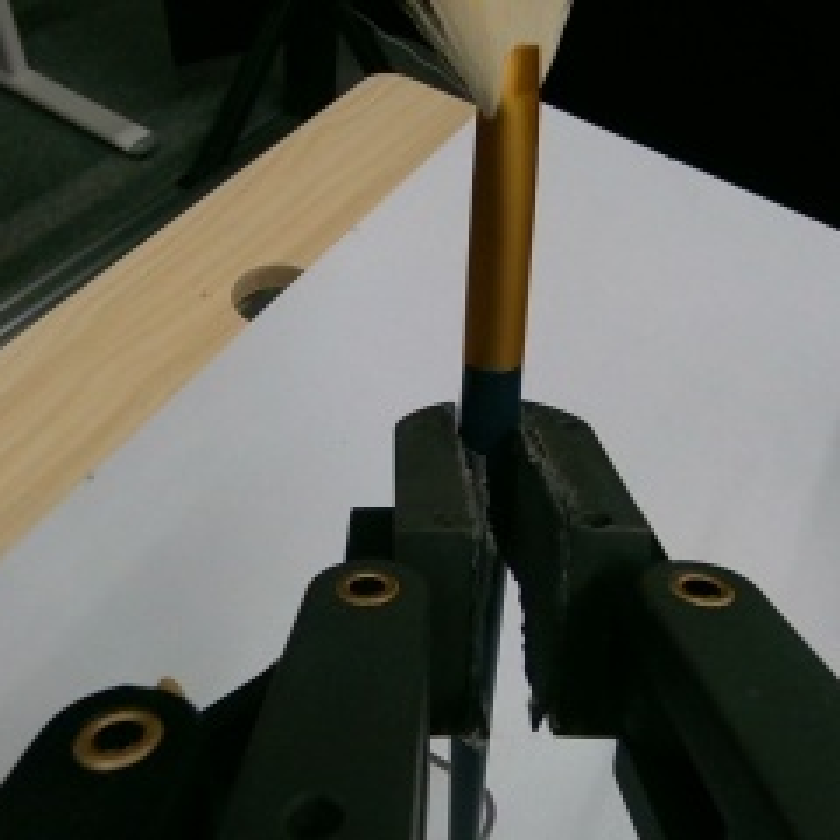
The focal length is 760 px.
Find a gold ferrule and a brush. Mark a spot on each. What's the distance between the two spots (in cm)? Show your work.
Gold ferrule: at (505, 169), depth ~ 8.7 cm
Brush: at (495, 36), depth ~ 8.3 cm
Offset in the image plane ~ 1.3 cm
Depth offset = 8.7 - 8.3 = 0.4 cm
Straight-line distance = sqrt(offset in the image plane**2 + depth offset**2) = sqrt(1.3**2 + 0.4**2) = 1.4 cm
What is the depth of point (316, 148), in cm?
49.9
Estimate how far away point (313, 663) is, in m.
0.06
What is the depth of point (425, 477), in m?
0.09
